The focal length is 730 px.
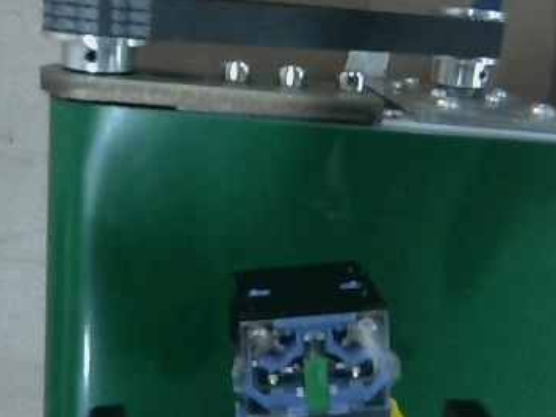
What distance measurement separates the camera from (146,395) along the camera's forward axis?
0.622 ft

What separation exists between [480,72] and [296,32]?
0.192 feet

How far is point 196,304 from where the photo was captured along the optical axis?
0.184 meters

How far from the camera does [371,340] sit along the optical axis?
16.6 cm

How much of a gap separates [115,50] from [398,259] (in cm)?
8.7

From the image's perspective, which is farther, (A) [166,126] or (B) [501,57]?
(B) [501,57]

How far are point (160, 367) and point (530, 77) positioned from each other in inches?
6.10

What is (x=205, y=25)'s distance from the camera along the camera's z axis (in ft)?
0.555

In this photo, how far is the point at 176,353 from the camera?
0.615ft

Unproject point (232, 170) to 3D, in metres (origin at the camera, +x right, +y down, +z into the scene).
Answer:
(-0.011, -0.009, 0.174)

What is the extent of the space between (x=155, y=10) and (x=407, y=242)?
0.084 m

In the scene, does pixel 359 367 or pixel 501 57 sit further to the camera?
pixel 501 57

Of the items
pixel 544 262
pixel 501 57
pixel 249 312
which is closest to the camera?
pixel 249 312

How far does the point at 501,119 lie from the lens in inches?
7.10

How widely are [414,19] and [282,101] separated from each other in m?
0.047

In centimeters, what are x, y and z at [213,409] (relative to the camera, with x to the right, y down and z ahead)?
(-1.7, 5.3, 19.3)

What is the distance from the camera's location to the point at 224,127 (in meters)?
0.170

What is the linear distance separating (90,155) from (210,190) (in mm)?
30

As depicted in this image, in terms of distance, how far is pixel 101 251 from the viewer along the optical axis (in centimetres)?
17.7

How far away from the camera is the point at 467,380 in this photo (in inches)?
7.92

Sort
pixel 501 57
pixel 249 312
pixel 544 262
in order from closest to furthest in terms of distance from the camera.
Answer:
pixel 249 312
pixel 544 262
pixel 501 57

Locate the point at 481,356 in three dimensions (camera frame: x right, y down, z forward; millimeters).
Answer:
(54, 39, 199)

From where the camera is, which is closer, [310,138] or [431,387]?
[310,138]
